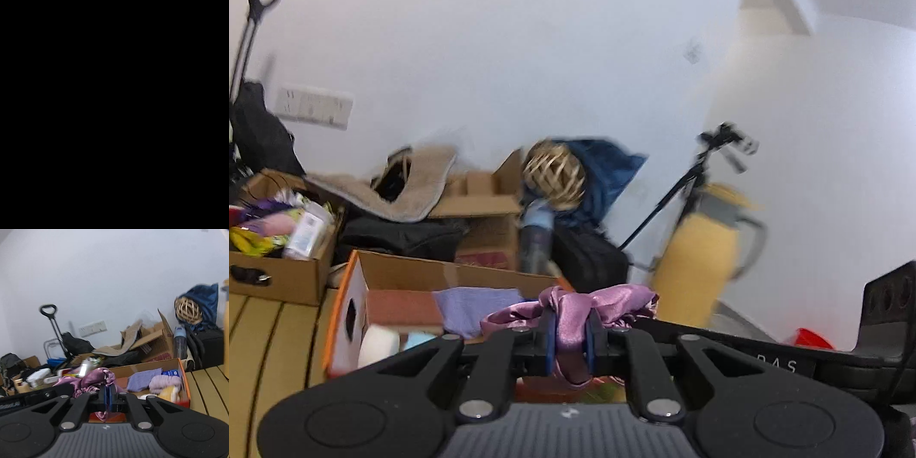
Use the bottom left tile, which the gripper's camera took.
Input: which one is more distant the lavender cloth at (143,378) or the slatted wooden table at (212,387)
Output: the lavender cloth
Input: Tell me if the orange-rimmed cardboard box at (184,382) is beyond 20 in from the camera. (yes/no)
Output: no
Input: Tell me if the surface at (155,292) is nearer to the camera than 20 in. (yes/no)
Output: no
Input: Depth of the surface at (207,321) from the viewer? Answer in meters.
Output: 0.678 m
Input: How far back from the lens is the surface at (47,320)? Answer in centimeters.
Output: 122.6 cm
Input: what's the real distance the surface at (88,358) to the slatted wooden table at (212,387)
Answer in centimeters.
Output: 72.1 cm
